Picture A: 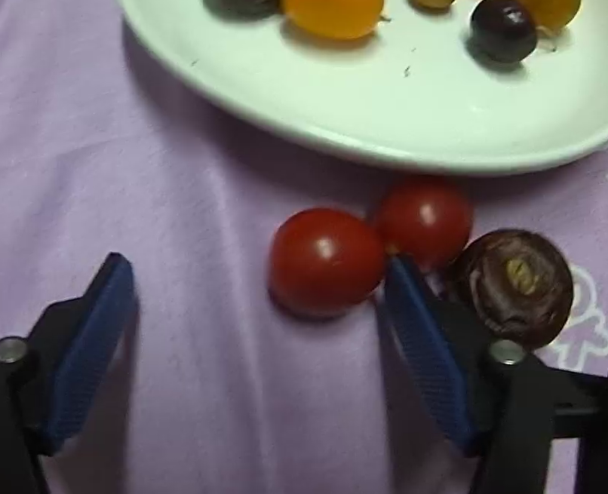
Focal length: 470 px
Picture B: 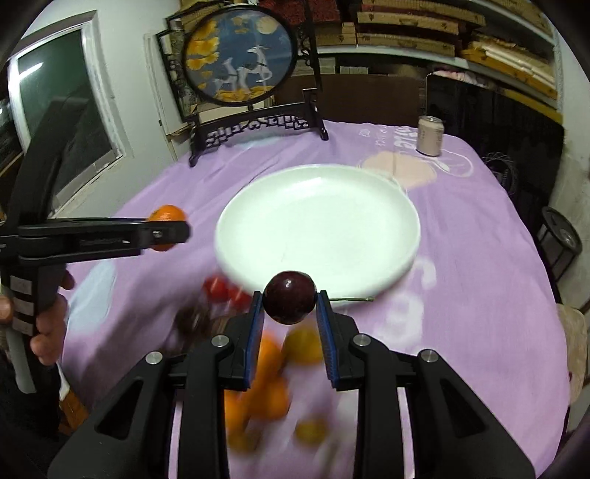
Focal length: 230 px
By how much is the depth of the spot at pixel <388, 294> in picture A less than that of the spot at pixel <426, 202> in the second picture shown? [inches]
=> 7.3 inches.
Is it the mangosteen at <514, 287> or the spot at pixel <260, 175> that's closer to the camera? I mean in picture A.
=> The mangosteen at <514, 287>.
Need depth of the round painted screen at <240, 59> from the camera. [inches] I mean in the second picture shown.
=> 17.2 inches.
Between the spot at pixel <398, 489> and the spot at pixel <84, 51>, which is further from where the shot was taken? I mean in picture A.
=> The spot at pixel <84, 51>.
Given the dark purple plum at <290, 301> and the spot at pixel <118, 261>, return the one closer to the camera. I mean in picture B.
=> The dark purple plum at <290, 301>.
